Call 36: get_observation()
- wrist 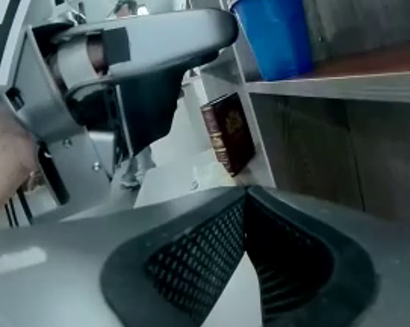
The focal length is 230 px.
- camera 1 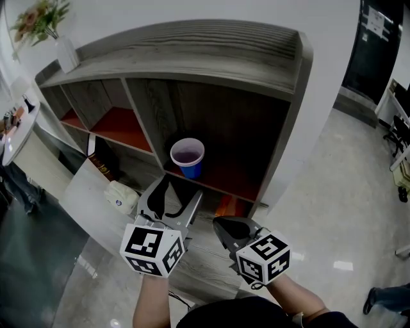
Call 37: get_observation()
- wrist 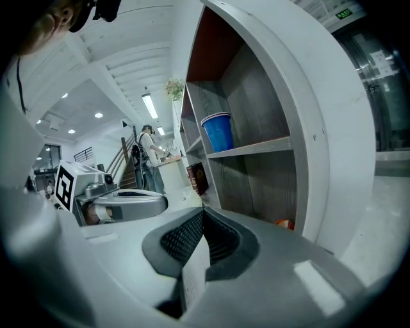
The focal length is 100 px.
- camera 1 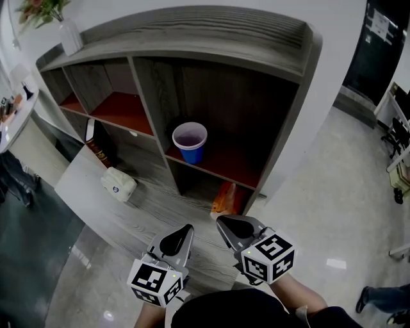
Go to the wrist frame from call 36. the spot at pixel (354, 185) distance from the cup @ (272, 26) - 29.2cm.
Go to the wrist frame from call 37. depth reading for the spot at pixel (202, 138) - 29.9cm.
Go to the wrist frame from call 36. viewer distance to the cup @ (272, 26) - 15.4cm.
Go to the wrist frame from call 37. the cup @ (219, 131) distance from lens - 20.8cm.
